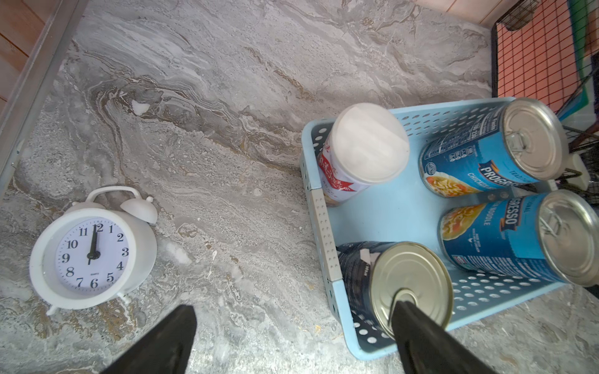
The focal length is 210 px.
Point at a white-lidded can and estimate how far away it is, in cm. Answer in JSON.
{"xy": [362, 151], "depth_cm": 16.4}
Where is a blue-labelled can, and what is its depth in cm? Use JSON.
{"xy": [479, 162], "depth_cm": 23.1}
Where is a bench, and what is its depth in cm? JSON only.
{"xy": [226, 130], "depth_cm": 27.6}
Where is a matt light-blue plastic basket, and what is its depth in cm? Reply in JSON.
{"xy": [382, 220], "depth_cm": 28.6}
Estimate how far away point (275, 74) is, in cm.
30.4
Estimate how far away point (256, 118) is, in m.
0.286
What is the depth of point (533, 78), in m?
0.316
